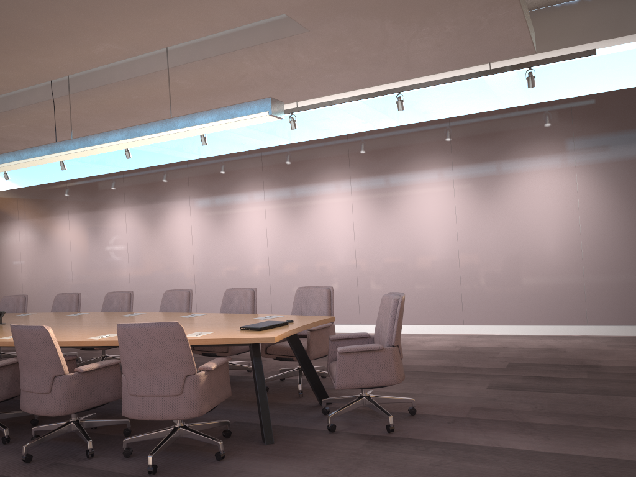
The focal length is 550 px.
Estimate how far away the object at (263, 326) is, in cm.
434.6
